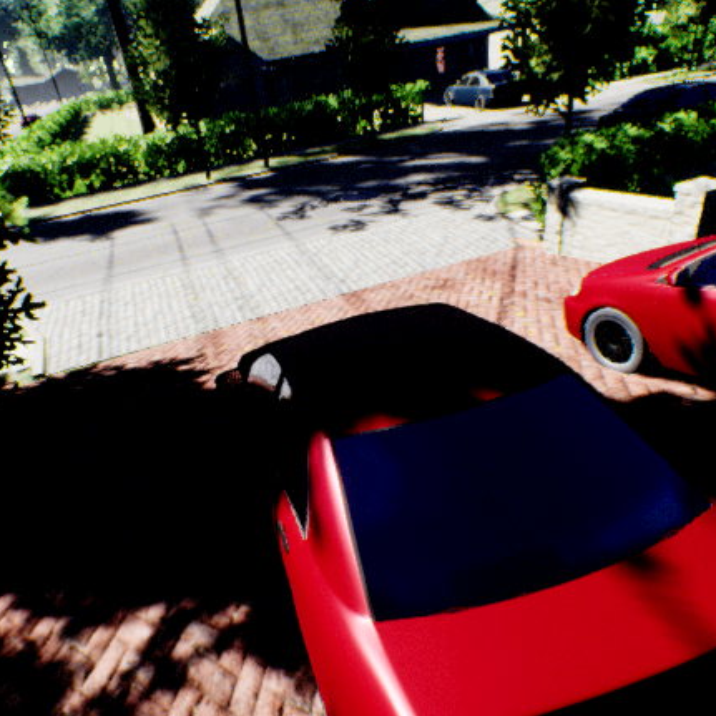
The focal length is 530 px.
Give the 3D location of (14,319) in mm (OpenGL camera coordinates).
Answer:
(-4253, 478, -6198)

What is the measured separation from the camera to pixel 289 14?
32.3 m

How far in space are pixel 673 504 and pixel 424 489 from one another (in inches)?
39.0

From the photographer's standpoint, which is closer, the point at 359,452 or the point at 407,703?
the point at 407,703

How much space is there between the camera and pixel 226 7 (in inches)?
1249

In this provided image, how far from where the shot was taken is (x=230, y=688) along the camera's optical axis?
3.03 meters

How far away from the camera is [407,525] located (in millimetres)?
2151

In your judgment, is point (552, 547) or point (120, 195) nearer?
point (552, 547)

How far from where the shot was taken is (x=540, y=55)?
12.6 metres

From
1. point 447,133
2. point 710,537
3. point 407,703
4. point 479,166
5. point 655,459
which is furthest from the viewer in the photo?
point 447,133

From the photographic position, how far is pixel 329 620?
6.80 feet

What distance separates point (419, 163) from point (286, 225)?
674 cm

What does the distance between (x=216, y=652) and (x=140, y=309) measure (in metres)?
8.44

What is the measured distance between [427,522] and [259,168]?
21.0 m

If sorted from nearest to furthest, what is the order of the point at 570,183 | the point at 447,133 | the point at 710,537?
the point at 710,537 < the point at 570,183 < the point at 447,133

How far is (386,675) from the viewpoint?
178 cm

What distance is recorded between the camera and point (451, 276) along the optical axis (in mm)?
10069

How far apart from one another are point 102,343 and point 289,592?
7.41 meters

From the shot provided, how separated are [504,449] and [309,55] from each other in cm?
3462

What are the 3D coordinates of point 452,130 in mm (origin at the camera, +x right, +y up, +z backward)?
(3975, 9781, -23254)

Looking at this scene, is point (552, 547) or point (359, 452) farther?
point (359, 452)

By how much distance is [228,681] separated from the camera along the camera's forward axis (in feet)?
10.1

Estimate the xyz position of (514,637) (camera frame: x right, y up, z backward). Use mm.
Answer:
(512, -928, -1830)
